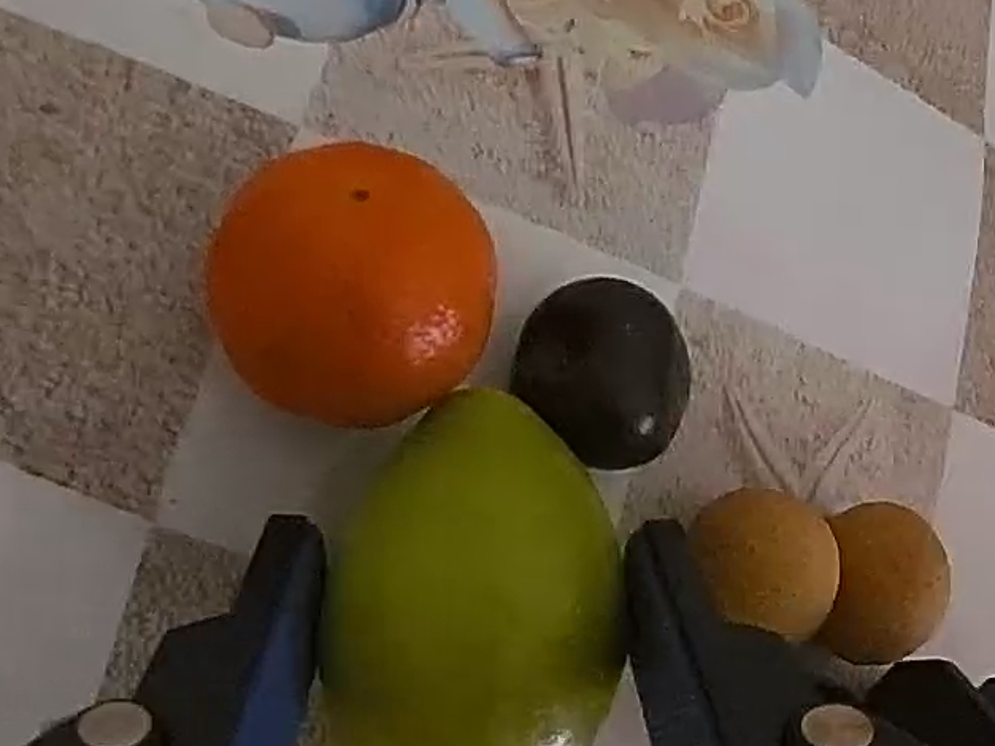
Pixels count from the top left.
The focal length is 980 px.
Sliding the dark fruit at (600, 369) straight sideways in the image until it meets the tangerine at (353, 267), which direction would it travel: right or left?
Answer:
Left.
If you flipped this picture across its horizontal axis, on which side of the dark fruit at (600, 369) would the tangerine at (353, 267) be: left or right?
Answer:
Left.
